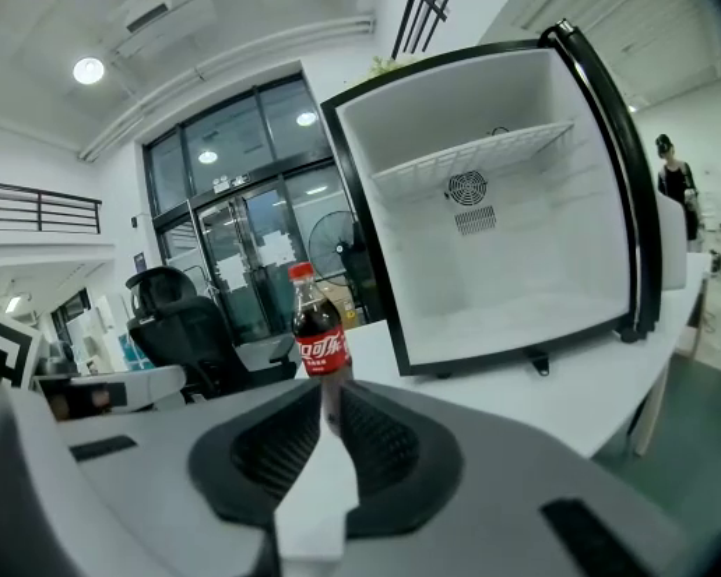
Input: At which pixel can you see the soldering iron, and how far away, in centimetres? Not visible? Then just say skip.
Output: skip
Input: Find the fridge and give the pixel. Not visible? Then just say skip.
Output: x=499, y=231
Input: Estimate the distance from the camera to the bottle seen at x=317, y=333. Tell me briefly. Not visible? Then just say skip.
Output: Approximately 23 centimeters.
